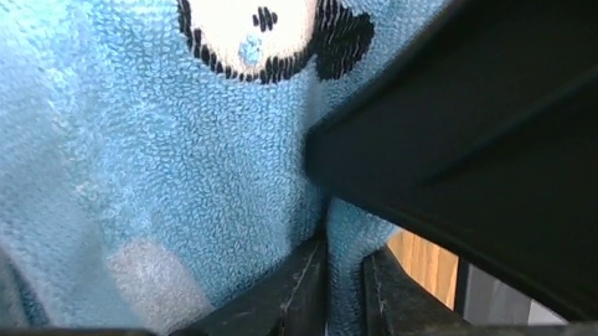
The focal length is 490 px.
Question: Is the target, the light blue towel near (150,75), left or right of where the fingers are?
(A) right
(B) left
Answer: (B)

